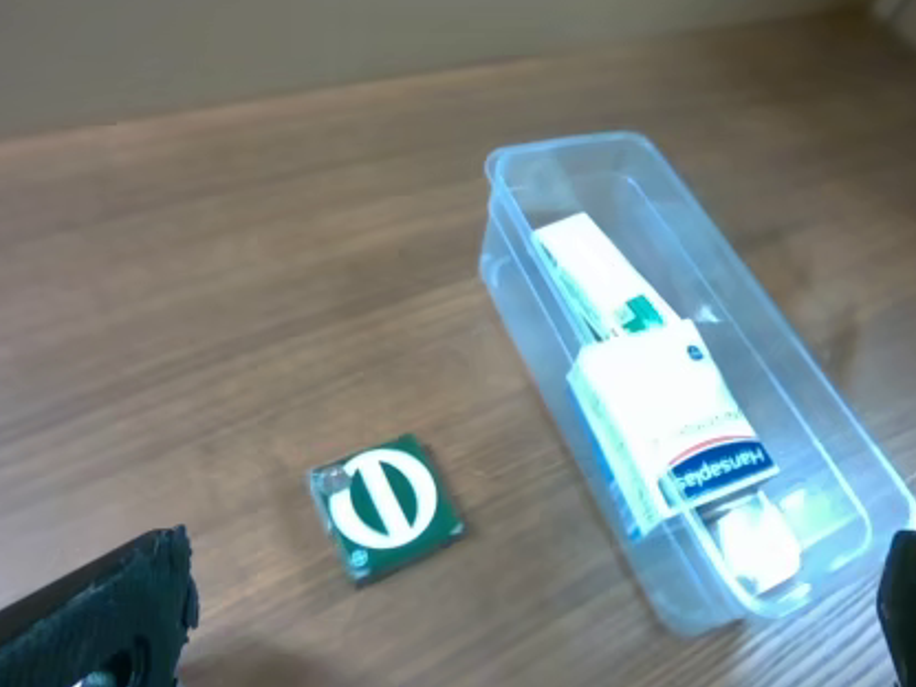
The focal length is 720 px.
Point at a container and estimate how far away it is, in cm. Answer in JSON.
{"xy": [595, 175], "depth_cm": 52.8}
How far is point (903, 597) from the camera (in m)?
0.090
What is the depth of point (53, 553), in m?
0.360
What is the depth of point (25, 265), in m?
0.453
